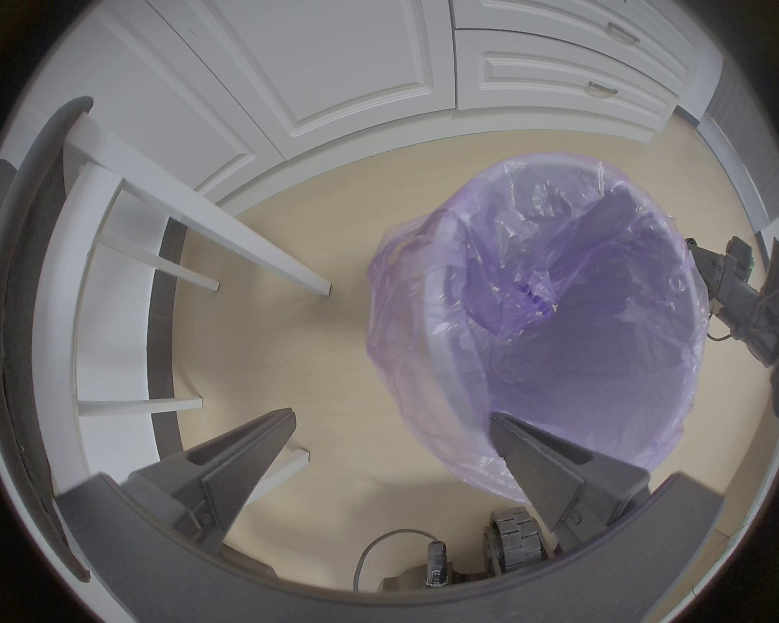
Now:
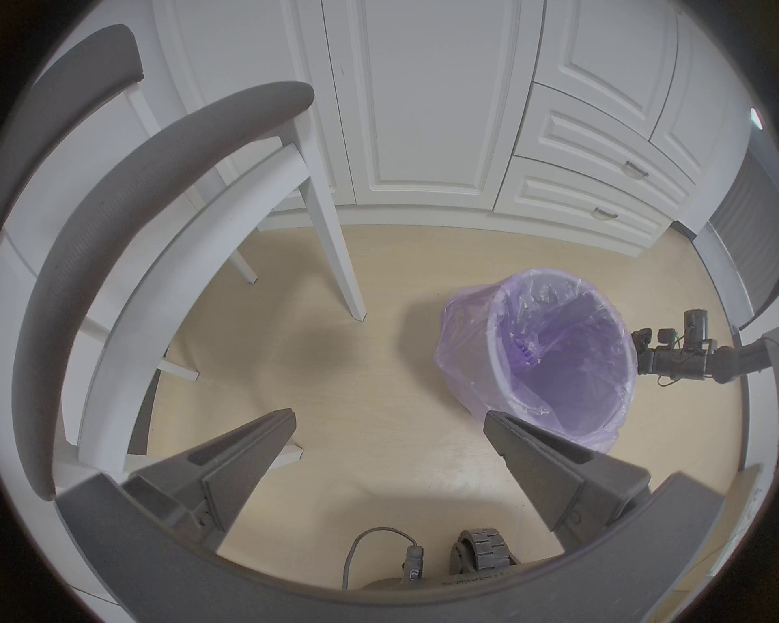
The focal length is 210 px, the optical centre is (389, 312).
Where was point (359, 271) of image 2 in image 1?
[314, 236]
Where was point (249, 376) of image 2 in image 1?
[242, 389]
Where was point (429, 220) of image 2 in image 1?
[381, 145]
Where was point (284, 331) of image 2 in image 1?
[257, 332]
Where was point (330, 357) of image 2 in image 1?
[307, 347]
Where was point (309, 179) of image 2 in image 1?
[130, 183]
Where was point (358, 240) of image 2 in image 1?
[306, 200]
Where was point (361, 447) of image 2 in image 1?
[365, 440]
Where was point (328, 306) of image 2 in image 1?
[290, 289]
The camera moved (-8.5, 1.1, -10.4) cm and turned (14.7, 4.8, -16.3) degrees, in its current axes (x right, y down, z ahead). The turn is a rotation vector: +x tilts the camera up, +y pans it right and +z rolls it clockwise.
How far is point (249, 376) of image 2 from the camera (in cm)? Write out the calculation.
Match in image 1: (242, 389)
Lens distortion: too large to triangulate
Depth ~ 43.9 cm
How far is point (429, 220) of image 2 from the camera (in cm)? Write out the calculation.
Match in image 1: (381, 145)
Lens distortion: too large to triangulate
Depth ~ 61.8 cm
